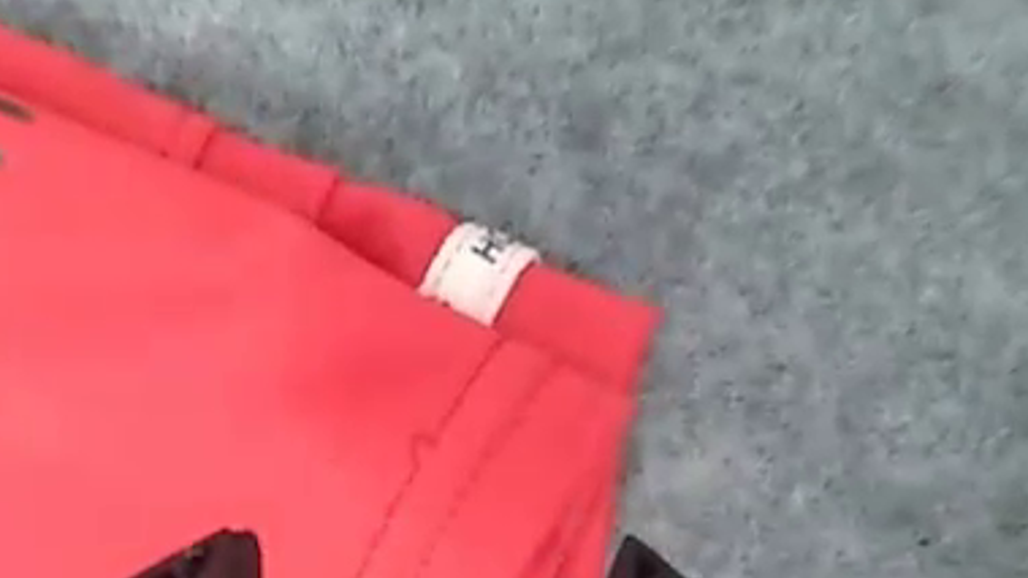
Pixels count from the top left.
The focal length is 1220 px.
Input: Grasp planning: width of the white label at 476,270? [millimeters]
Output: 11mm
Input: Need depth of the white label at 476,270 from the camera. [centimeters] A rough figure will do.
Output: 16cm
